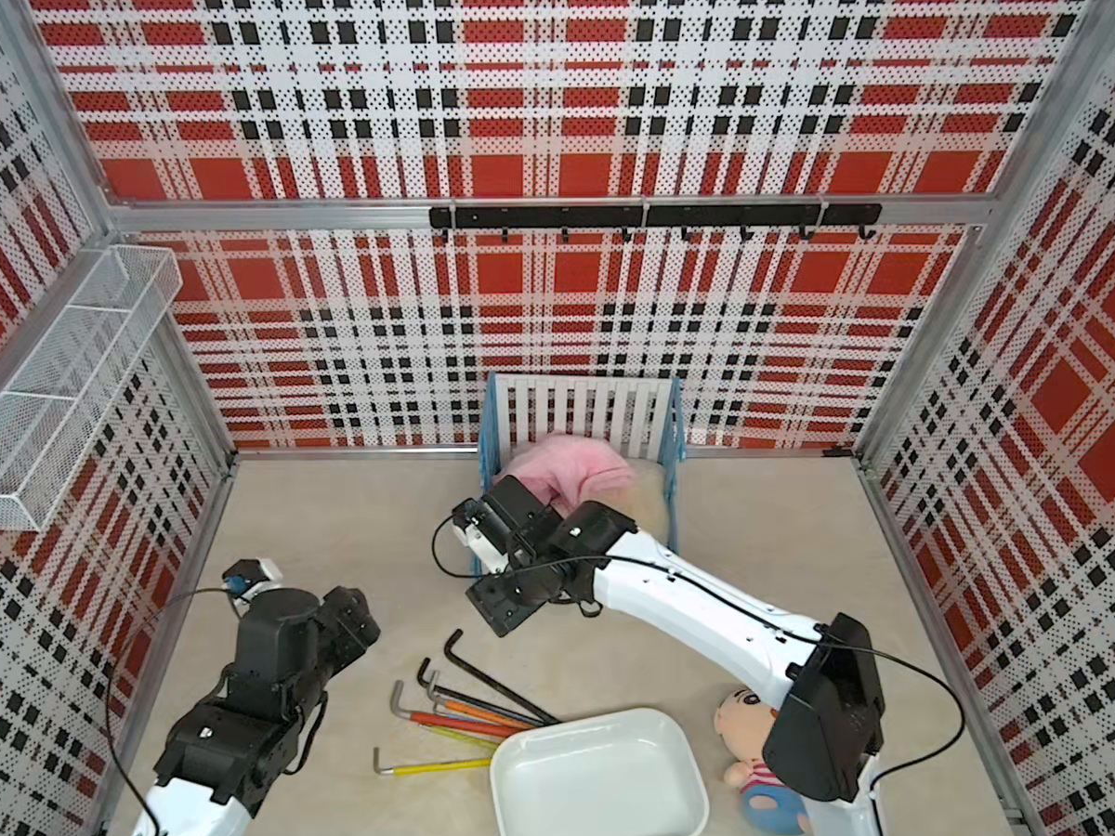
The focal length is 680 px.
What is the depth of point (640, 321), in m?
1.097
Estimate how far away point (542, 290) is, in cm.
103.9
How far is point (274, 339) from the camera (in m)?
1.101
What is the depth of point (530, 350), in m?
1.137
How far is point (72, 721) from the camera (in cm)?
86.5
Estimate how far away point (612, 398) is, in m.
1.055
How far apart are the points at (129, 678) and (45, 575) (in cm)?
23.8
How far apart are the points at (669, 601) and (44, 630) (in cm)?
73.8
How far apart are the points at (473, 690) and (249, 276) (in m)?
0.688
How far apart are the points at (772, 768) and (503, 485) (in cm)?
34.0
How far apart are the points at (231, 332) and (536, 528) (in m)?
0.710
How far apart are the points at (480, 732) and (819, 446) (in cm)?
82.8
